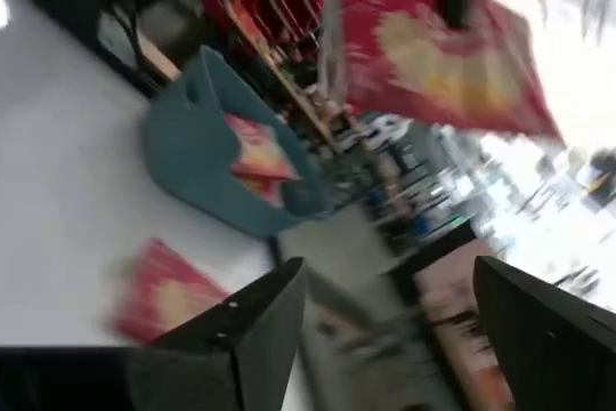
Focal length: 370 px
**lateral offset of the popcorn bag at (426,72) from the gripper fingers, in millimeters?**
right by 34

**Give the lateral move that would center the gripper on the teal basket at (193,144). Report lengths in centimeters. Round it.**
left by 19

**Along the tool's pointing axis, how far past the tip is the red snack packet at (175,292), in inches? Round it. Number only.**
7

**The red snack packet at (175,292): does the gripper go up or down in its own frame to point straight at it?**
down

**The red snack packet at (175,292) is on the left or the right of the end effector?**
left

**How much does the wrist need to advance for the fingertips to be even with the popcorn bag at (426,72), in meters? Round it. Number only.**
0.15

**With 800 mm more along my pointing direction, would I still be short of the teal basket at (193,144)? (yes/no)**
no

